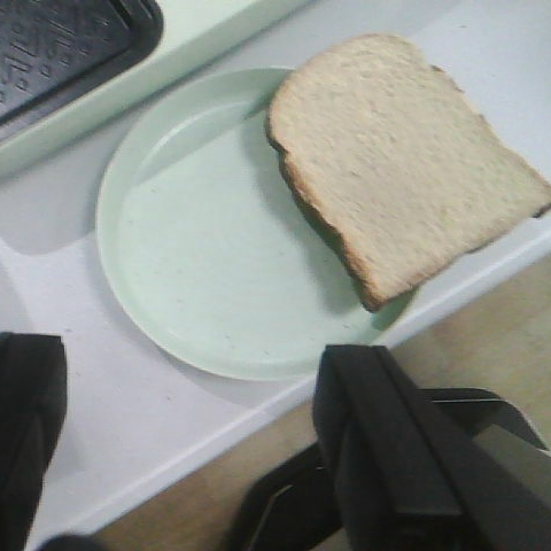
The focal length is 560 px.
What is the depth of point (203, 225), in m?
0.326
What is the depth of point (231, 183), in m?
0.333
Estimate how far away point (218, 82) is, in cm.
33.2
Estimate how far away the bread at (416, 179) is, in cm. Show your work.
Real size ≈ 13.1 cm
Edges: (336, 48), (462, 253)
Apparent size = sqrt((462 - 336)^2 + (253 - 48)^2) = 241 px
Distance from the camera = focal length * real size / apparent size = 560 * 13.1 / 241 = 30.4 cm
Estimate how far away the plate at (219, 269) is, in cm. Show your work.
Real size ≈ 17.4 cm
Edges: (160, 103), (302, 374)
Apparent size = sqrt((302 - 160)^2 + (374 - 103)^2) = 306 px
Distance from the camera = focal length * real size / apparent size = 560 * 17.4 / 306 = 31.8 cm
